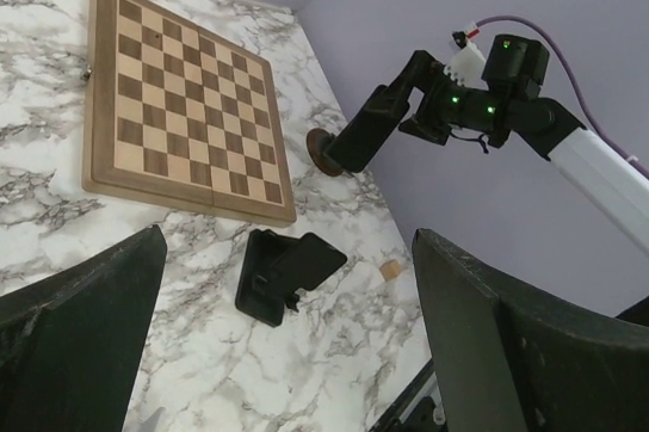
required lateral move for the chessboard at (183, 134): Left.
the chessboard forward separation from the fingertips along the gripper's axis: 32.6 cm.
